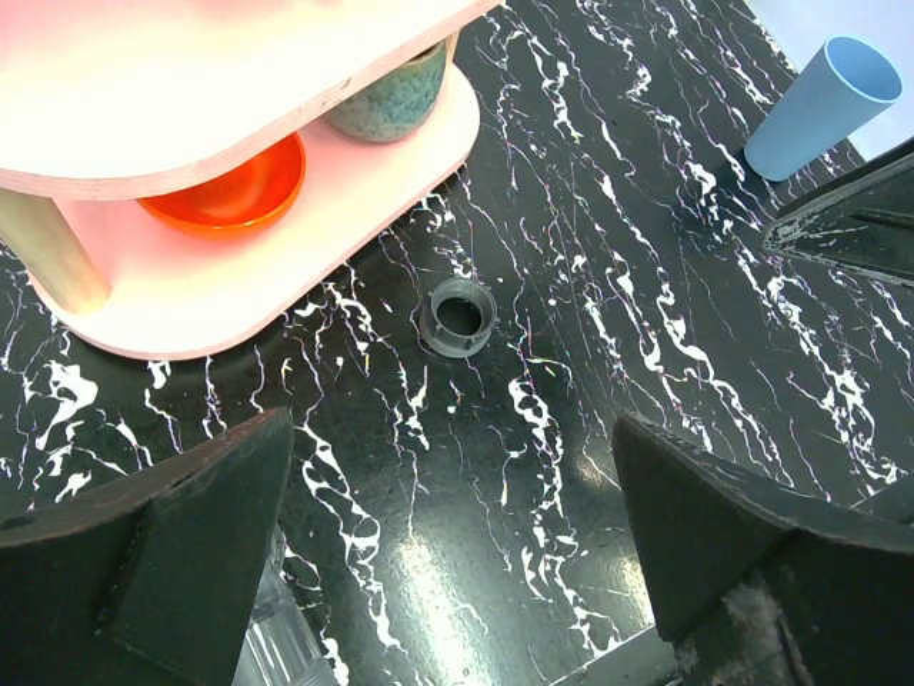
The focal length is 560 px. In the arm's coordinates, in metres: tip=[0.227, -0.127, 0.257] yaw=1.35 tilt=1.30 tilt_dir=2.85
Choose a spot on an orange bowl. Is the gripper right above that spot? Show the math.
Orange bowl: pixel (249, 199)
Spot straight below the gripper: (362, 528)
Error right in the image ≈ -0.098 m
Error up in the image ≈ 0.201 m
Image right, in the arm's axes = (cos(yaw), sin(yaw)) = (cos(1.35), sin(1.35)) = (0.219, 0.976)
Image up, in the arm's axes = (-sin(yaw), cos(yaw)) = (-0.976, 0.219)
Move = error right × image right + error up × image up = -0.098 × (0.219, 0.976) + 0.201 × (-0.976, 0.219) = (-0.218, -0.052) m
Goal = tip + move = (0.227, -0.127) + (-0.218, -0.052) = (0.009, -0.179) m
Distance to move = √((-0.218)² + (-0.052)²) = 0.224 m
Lined up (within 0.02 m)? 0.224 ≥ 0.02, so no
